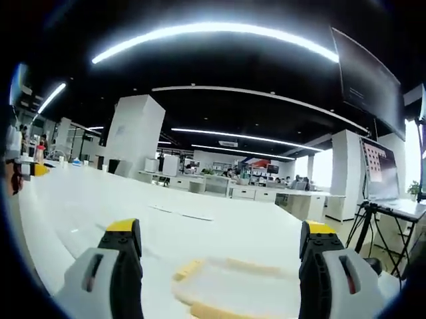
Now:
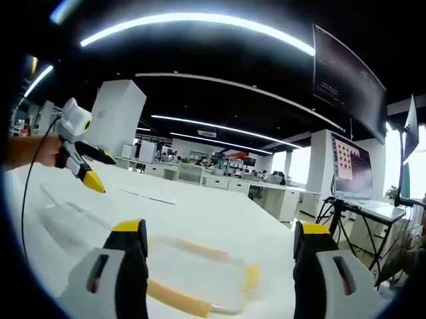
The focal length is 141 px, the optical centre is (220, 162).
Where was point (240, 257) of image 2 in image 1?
[289, 270]
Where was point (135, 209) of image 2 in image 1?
[171, 228]
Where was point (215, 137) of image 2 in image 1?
[237, 147]
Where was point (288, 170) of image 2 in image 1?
[311, 174]
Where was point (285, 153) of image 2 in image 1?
[307, 157]
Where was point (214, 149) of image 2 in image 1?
[236, 159]
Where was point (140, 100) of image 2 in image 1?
[159, 114]
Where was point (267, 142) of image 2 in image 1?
[288, 148]
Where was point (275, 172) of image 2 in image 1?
[299, 178]
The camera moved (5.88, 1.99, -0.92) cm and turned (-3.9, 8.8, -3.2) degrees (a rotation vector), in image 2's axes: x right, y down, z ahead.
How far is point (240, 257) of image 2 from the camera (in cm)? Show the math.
In image 1: (289, 270)
Lens distortion: too large to triangulate
Estimated depth ≈ 25.6 cm
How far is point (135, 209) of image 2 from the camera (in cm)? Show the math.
In image 1: (171, 228)
Lens distortion: too large to triangulate
Estimated depth ≈ 38.7 cm
